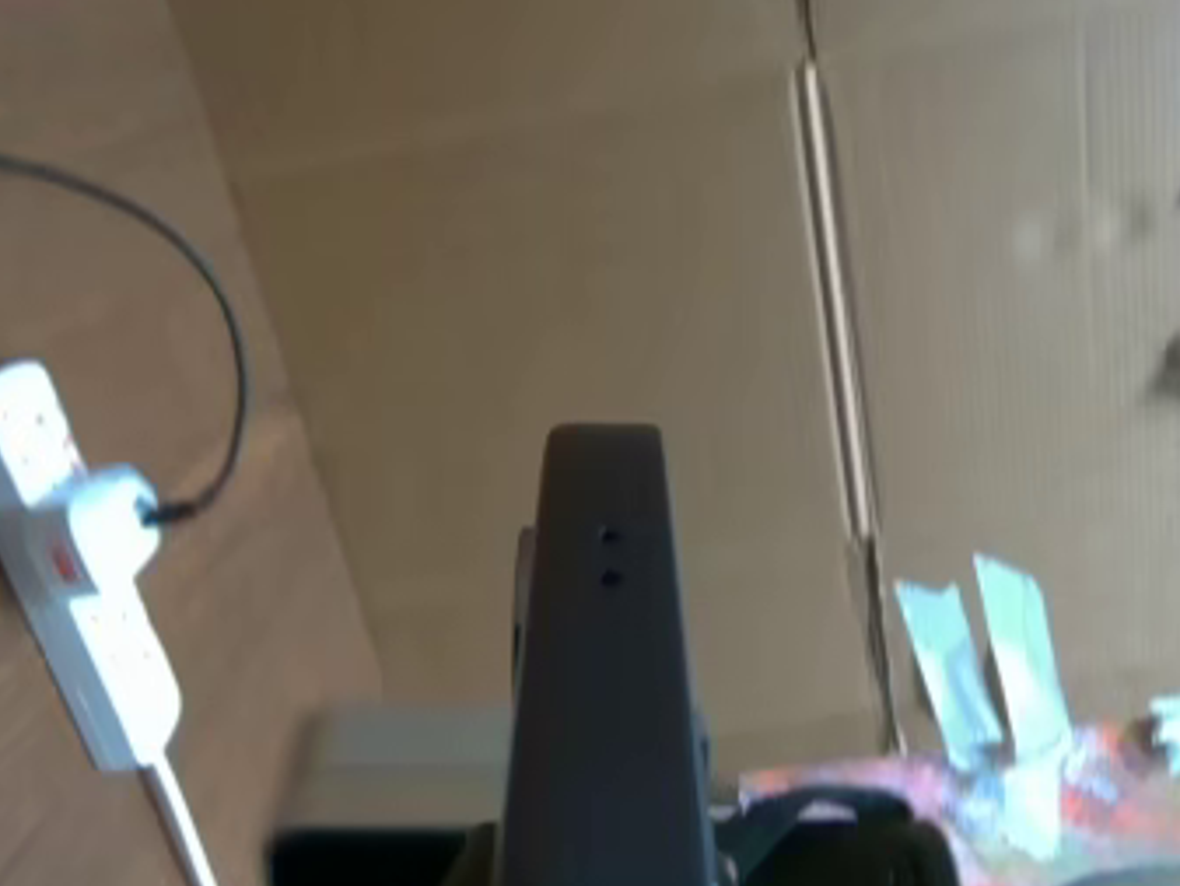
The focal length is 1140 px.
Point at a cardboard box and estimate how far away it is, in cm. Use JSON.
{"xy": [719, 127], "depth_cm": 82.1}
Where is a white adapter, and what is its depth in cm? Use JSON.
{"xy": [64, 513], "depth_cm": 50.6}
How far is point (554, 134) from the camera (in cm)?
82.9
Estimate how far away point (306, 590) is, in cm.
88.2
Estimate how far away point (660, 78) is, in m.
0.810
